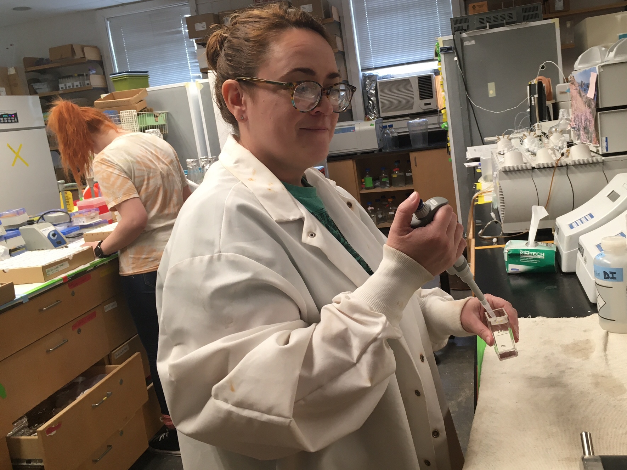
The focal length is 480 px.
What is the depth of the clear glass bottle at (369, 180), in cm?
504.3
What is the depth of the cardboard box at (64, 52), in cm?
554.7
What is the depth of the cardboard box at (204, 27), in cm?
516.4
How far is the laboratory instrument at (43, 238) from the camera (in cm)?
224.8
